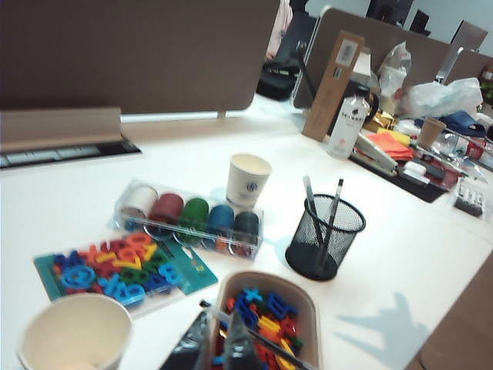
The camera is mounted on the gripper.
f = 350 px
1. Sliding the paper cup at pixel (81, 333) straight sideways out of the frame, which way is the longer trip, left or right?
right
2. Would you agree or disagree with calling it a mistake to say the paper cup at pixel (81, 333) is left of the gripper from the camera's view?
disagree
